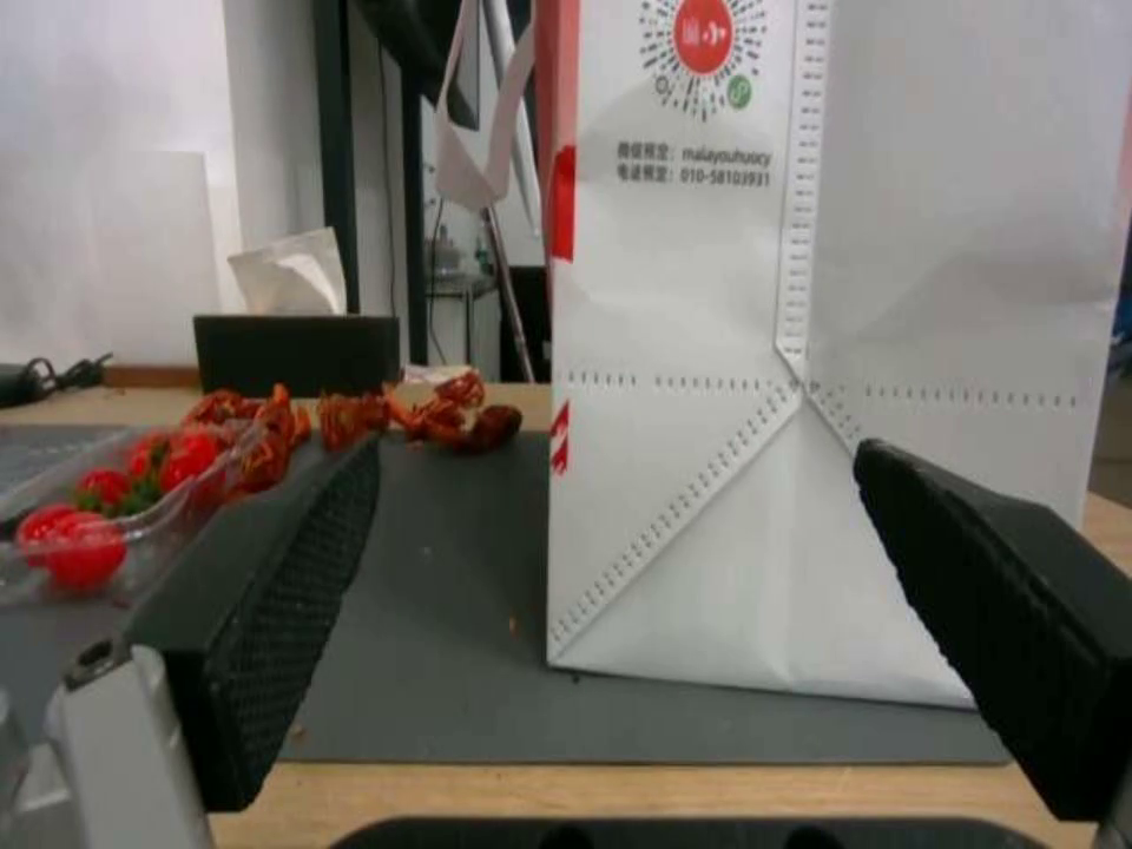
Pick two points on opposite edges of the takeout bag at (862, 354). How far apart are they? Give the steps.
Actual size ≈ 20.5 cm
Opposite edges: (553, 354), (1106, 354)
Size in pixels = 1106 − 553 = 553 px
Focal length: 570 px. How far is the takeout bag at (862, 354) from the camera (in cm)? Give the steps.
Depth = focal length × actual size ÷ size in pixels = 570 × 20.5 ÷ 553 = 21.1 cm
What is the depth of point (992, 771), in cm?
21.4
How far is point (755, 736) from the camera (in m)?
0.222
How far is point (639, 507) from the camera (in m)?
0.234
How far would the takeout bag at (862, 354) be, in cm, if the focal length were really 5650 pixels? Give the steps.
Depth = focal length × actual size ÷ size in pixels = 5650 × 20.5 ÷ 553 = 209.4 cm
